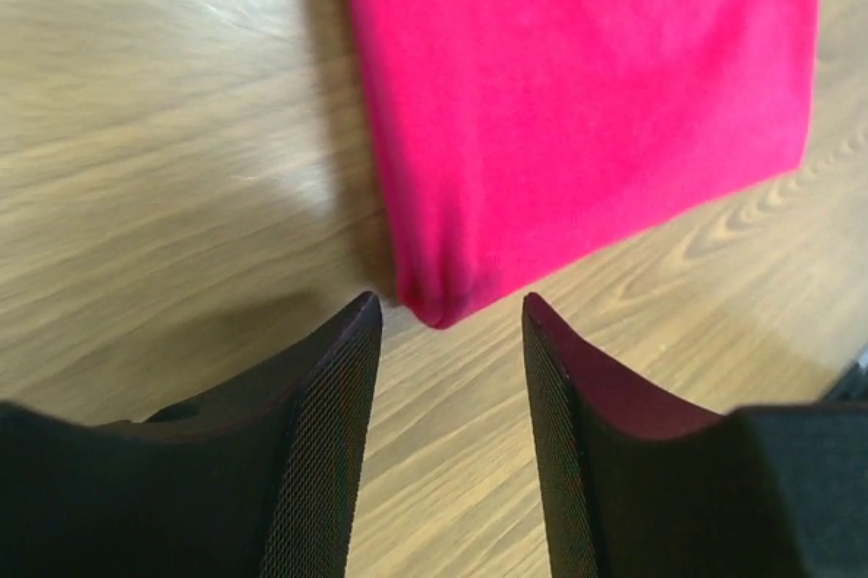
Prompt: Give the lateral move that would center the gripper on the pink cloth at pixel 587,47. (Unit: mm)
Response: Right by 44 mm

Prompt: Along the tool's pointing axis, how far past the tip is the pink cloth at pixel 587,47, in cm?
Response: 8.6 cm

